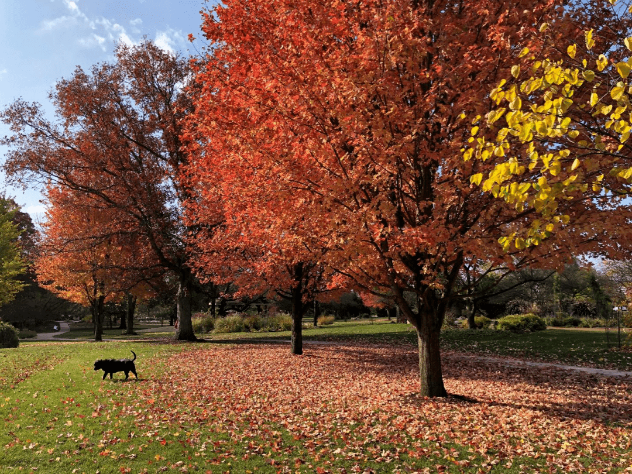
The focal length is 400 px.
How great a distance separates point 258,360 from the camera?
13719mm

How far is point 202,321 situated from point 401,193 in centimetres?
2430

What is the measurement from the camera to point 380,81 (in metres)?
5.78

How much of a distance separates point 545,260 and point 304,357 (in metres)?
9.73

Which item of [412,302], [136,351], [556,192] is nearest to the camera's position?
[556,192]

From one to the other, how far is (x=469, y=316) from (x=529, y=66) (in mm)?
20354

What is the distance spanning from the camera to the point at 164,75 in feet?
63.8

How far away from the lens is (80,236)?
66.6ft

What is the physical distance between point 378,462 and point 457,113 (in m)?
5.23

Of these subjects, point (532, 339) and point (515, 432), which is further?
point (532, 339)

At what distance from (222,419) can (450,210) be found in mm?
5469

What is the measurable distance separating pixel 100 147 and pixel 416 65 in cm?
1774

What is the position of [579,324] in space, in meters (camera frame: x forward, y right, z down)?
(26.38, 17.44, 5.80)

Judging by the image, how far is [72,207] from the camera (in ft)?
65.8

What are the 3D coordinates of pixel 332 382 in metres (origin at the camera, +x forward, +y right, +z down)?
(10.34, 0.43, 3.78)

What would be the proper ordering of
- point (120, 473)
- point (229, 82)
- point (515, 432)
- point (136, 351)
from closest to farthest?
point (120, 473) < point (515, 432) < point (229, 82) < point (136, 351)

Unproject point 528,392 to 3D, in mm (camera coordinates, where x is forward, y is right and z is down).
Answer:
(8906, 4749, 3479)

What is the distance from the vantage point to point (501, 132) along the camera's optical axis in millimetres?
2773

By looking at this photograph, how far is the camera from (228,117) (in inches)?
332

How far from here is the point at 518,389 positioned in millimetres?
9234

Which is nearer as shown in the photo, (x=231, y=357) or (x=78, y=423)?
(x=78, y=423)

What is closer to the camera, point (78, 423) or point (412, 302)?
point (78, 423)

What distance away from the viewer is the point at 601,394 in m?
8.59
